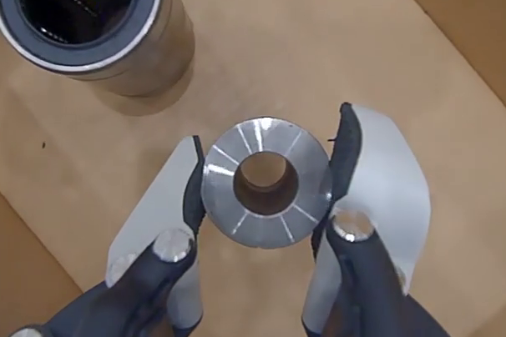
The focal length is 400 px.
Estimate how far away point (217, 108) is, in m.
0.176
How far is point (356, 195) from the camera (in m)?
0.096
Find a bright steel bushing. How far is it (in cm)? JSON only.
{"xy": [274, 196], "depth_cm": 11.9}
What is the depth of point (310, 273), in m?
0.175
